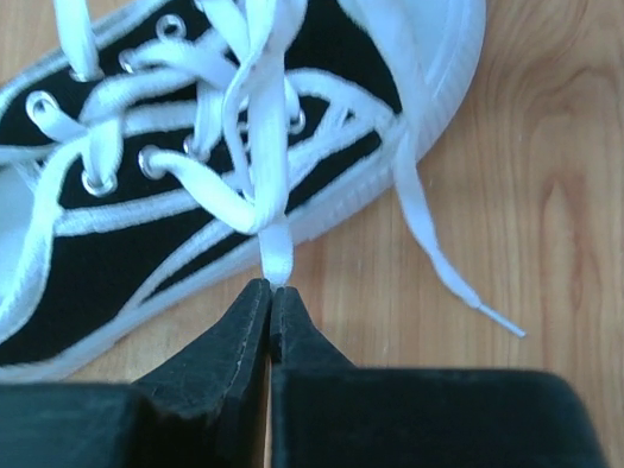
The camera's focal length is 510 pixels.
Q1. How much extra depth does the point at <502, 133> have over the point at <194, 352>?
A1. 0.099 m.

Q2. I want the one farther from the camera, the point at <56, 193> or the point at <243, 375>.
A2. The point at <56, 193>.

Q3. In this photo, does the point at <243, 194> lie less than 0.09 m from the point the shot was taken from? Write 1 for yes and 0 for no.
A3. 0

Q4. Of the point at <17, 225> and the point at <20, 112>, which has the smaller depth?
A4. The point at <20, 112>.

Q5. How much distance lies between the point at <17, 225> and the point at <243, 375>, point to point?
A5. 0.124 m.

